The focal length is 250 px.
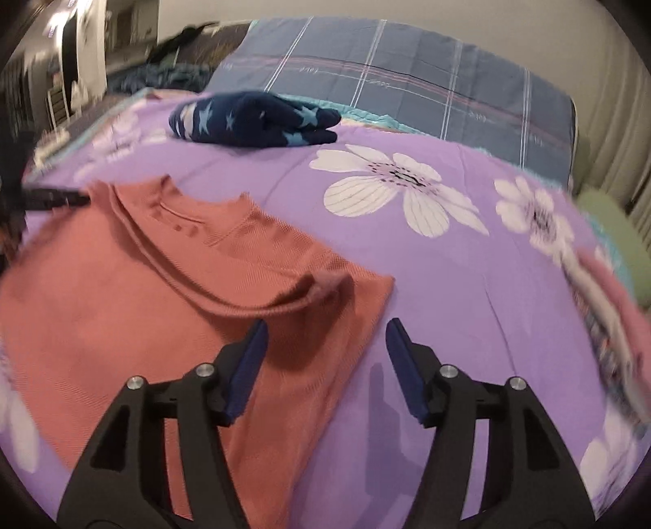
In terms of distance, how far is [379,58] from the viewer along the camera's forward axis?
0.670 meters

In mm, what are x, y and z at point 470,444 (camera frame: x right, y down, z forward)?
(37, 48, 43)

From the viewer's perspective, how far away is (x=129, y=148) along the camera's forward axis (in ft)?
1.195

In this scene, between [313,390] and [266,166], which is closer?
[313,390]

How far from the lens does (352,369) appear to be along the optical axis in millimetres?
128

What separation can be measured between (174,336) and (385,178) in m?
0.267

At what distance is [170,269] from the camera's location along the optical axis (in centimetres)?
15.5

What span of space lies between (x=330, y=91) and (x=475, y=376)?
0.867 m

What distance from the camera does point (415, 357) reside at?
0.280 ft

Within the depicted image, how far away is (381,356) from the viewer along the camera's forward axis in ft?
0.446

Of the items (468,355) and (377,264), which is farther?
(377,264)

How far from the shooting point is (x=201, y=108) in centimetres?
34.2

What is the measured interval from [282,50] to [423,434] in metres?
1.123

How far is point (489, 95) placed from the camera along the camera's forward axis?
2.048 ft

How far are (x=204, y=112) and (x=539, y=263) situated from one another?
22.99 inches

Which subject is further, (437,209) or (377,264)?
(437,209)

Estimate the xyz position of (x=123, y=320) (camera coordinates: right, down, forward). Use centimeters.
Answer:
(-14.1, 4.3, 12.7)

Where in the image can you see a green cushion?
(610,228)
